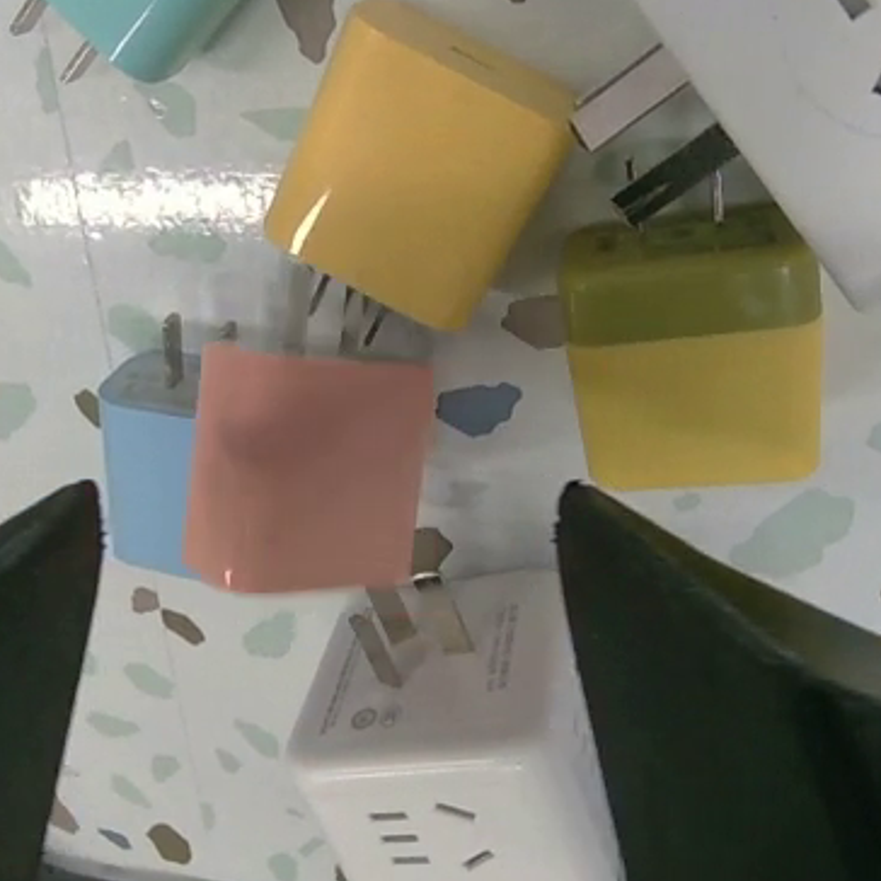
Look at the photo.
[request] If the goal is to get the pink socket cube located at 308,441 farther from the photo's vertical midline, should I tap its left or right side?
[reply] right
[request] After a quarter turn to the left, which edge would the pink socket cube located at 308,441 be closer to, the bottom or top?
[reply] bottom
